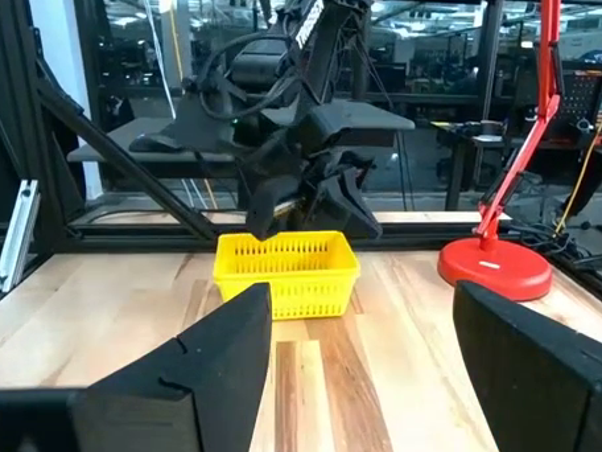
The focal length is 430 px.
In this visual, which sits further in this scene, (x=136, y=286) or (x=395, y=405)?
(x=136, y=286)

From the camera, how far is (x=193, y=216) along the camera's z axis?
25.06 inches

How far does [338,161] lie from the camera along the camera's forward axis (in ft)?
1.524

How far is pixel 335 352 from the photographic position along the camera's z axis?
426 millimetres

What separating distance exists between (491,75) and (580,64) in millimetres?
1349

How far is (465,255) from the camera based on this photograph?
580mm

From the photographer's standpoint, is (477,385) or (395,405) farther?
(395,405)

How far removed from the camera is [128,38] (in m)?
3.340

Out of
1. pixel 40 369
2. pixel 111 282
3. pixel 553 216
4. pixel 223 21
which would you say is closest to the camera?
pixel 40 369

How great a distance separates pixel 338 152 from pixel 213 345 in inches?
15.83

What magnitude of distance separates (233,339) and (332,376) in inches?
13.52

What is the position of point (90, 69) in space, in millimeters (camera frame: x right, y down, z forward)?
(-1622, -1211, 3375)

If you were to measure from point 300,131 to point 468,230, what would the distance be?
0.402 m

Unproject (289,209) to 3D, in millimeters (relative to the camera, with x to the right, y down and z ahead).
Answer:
(-11, -17, 444)

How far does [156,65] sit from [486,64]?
2.635 m

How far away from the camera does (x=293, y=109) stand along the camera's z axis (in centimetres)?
46.2

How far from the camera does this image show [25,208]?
0.586m

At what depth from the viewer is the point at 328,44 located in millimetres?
456

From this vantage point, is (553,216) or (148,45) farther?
(148,45)

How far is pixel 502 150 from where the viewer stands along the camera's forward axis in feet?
7.356

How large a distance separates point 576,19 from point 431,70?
1186 millimetres

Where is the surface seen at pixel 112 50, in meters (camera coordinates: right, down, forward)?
(-1.448, -1.353, 3.362)

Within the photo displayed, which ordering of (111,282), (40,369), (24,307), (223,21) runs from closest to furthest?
1. (40,369)
2. (24,307)
3. (111,282)
4. (223,21)
